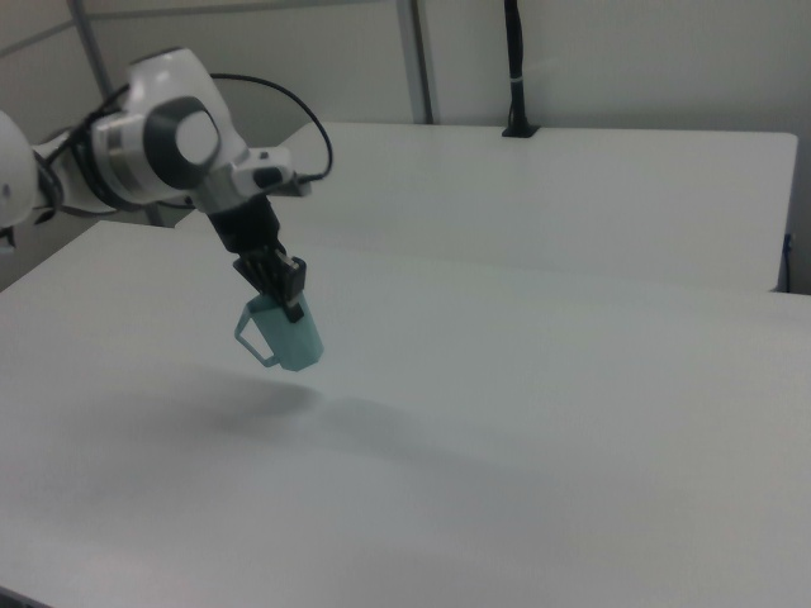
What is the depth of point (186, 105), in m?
0.811
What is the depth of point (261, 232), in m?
0.928
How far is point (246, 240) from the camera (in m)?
0.924
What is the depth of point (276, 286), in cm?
97.9
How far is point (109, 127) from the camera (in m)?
0.791
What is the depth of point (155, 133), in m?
0.769
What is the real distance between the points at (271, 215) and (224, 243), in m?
0.067
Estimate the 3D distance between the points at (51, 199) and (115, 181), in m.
0.066
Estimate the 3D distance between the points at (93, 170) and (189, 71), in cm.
15.0
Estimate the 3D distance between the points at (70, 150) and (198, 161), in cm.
13.5
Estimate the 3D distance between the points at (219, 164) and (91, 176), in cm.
14.0
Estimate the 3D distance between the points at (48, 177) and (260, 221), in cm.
23.8
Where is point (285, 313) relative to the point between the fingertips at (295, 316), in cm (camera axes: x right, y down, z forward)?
-1.2, -0.3, -0.9
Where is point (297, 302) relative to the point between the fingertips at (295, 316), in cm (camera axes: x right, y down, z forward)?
0.5, -1.8, -2.1
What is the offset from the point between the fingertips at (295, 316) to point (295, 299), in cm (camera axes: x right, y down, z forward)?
0.3, -2.2, -2.3
